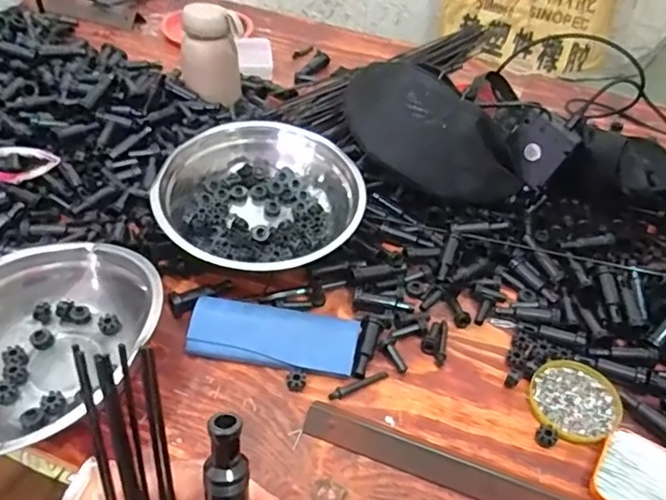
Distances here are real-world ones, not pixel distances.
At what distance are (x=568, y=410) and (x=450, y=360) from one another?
12.0 cm

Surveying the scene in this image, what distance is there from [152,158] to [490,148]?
0.43 metres

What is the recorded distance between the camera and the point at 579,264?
2.121 feet

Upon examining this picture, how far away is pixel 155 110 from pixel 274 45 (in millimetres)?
316

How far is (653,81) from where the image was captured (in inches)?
59.80

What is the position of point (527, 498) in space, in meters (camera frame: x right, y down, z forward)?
(0.163, 0.209, 0.474)

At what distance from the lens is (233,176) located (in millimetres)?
710

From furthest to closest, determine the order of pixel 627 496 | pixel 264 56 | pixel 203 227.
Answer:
1. pixel 264 56
2. pixel 203 227
3. pixel 627 496

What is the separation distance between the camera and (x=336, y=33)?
1126mm

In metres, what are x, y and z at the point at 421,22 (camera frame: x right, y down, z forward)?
(0.289, -0.738, 1.904)

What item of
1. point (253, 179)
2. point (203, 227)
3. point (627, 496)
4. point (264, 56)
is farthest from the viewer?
point (264, 56)

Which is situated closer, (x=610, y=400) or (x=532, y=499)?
(x=532, y=499)

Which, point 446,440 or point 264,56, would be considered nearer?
point 446,440

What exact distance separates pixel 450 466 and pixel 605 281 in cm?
28.2

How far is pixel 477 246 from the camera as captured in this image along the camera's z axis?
2.169 ft

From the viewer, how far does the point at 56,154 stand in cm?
73.0

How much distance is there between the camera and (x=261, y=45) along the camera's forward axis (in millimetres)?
1016

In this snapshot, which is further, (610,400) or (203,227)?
(203,227)

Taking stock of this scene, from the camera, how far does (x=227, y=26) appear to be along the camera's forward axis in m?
0.82

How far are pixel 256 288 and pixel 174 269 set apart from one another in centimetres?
9.1

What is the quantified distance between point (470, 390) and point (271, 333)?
0.666ft

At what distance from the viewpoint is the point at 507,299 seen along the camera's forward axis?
640 mm

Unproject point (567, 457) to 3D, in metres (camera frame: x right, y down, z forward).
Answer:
(0.211, 0.186, 0.507)
